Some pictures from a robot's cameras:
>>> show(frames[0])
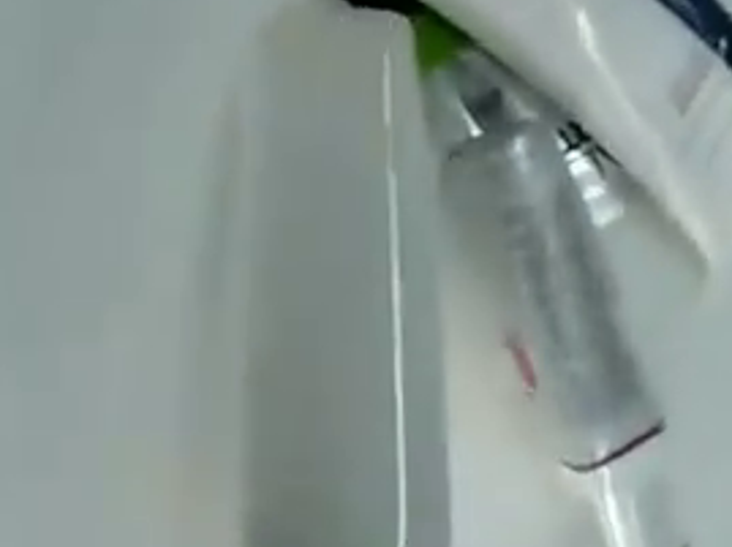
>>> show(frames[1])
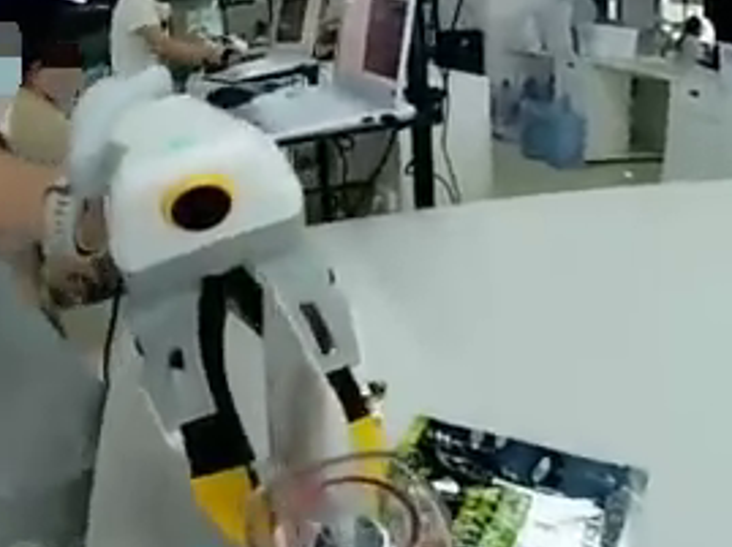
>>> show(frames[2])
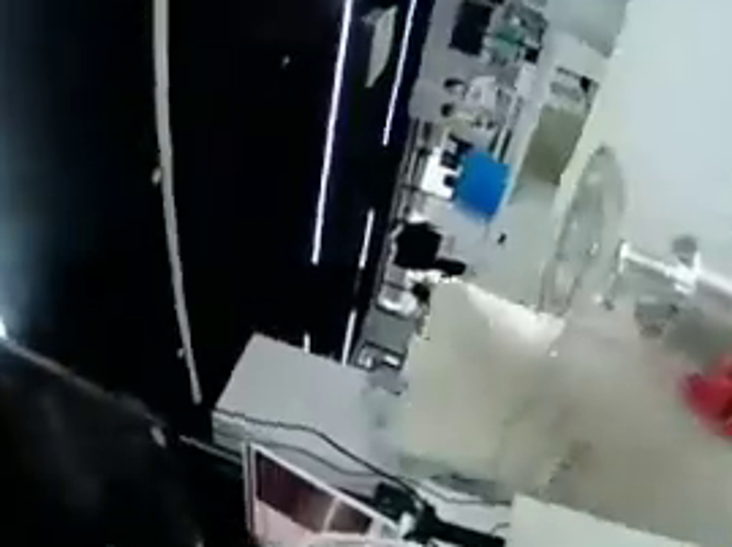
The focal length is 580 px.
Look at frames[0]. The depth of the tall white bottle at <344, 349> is 0.109 m.
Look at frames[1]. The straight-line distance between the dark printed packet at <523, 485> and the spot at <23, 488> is 0.321 m.
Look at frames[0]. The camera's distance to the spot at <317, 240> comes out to 0.118 m.
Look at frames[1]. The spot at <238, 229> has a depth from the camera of 0.214 m.
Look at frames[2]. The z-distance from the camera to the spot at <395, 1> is 5.341 m.
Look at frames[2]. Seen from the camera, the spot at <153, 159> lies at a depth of 2.993 m.
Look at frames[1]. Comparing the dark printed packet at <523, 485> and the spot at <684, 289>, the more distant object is the spot at <684, 289>.
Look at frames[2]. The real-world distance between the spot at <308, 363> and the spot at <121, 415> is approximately 4.236 m.
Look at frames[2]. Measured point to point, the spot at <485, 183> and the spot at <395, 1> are 3.340 m apart.
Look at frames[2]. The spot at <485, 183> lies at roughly 2.936 m from the camera.
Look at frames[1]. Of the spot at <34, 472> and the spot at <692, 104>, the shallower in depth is the spot at <34, 472>.
